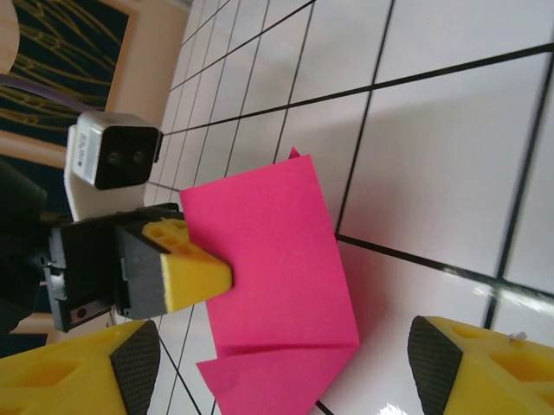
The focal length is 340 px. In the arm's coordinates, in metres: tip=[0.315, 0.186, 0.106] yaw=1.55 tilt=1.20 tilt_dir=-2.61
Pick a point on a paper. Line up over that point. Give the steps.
Paper: at (283, 326)
Going straight down, the gripper lands at: (466, 348)
Error right in the image: about -0.070 m
Error up in the image: about 0.015 m
Image right, in the arm's axes = (cos(yaw), sin(yaw)) = (cos(1.55), sin(1.55)) = (0.021, 1.000)
Image up, in the arm's axes = (-sin(yaw), cos(yaw)) = (-1.000, 0.021)
Move = error right * image right + error up * image up = -0.070 * (0.021, 1.000) + 0.015 * (-1.000, 0.021) = (-0.016, -0.070) m
New position = tip + move = (0.315, 0.186) + (-0.016, -0.070) = (0.299, 0.116) m
Length of the move = sqrt((-0.016)^2 + (-0.070)^2) = 0.072 m
Lined up before the move (within 0.02 m)? 0.072 >= 0.02, so no
